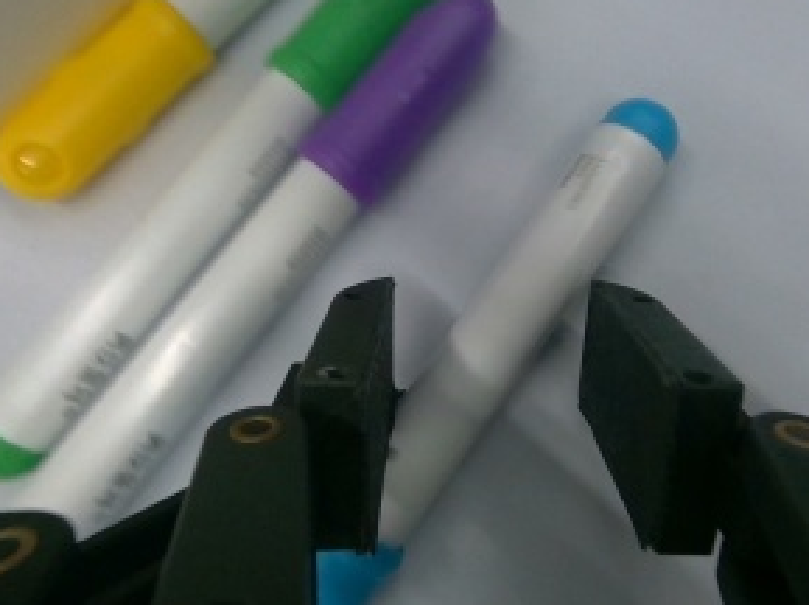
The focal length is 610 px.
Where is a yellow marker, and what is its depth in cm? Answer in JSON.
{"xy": [116, 82], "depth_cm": 11.8}
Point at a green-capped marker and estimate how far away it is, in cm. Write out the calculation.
Location: (40, 396)
Opposite edges: (180, 180), (234, 225)
Span in pixels = sqrt((234 - 180)^2 + (225 - 180)^2) = 70 px
Real span ≈ 1.3 cm
Distance from the camera = focal length * real span / span in pixels = 610 * 1.3 / 70 = 11.3 cm
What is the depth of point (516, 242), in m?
0.109
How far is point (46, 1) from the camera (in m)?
0.107
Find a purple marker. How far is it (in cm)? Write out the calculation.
Location: (354, 155)
Opposite edges: (236, 238), (294, 286)
Span in pixels = sqrt((294 - 236)^2 + (286 - 238)^2) = 75 px
Real span ≈ 1.4 cm
Distance from the camera = focal length * real span / span in pixels = 610 * 1.4 / 75 = 11.4 cm
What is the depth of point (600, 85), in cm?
12.6
